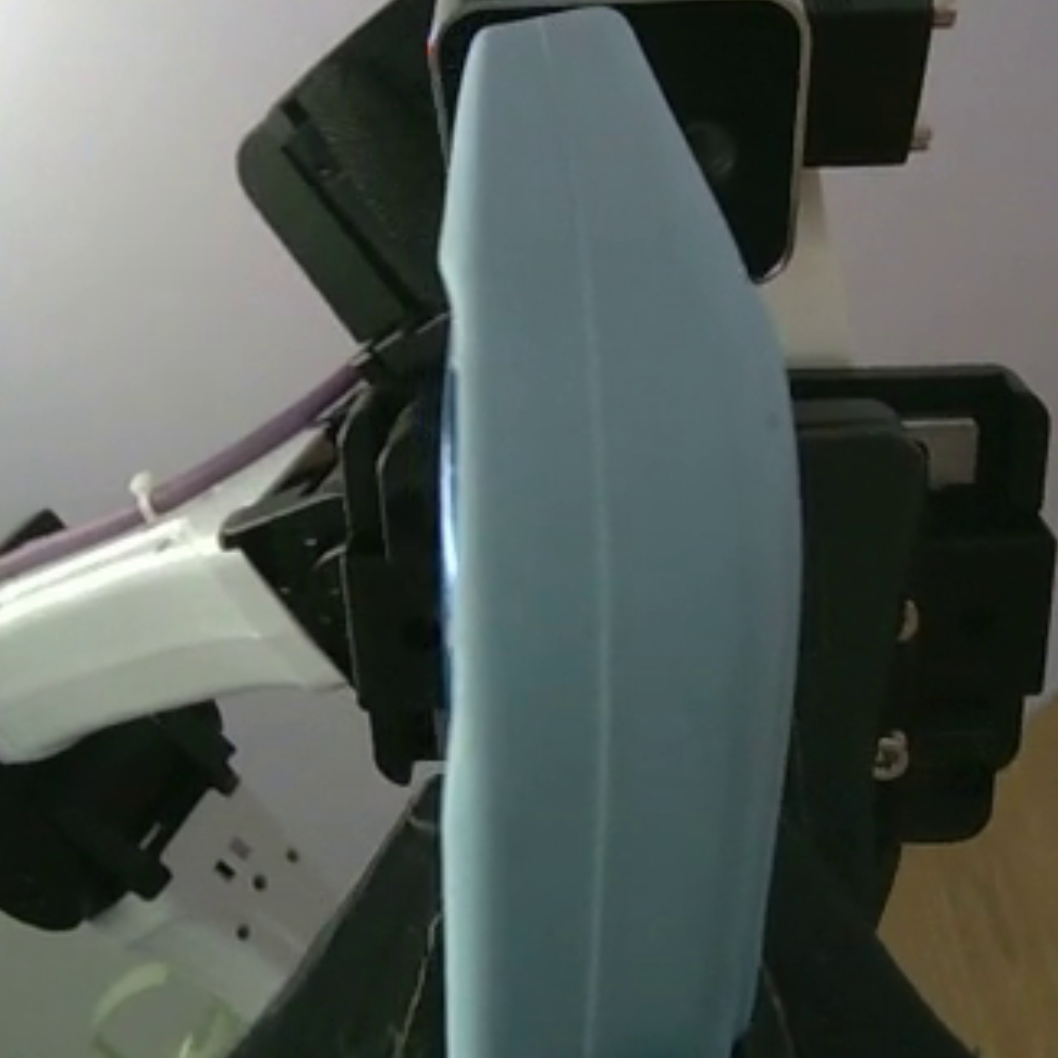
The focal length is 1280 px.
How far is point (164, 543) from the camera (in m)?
0.360
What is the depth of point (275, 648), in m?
0.338
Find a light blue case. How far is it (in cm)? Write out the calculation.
Position in the image: (622, 462)
Opposite edges: (448, 594), (798, 594)
Span in pixels = 798 - 448 = 350 px
Actual span ≈ 1.6 cm
Distance = focal length · actual span / span in pixels = 1280 · 1.6 / 350 = 5.9 cm
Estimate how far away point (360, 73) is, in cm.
22.9
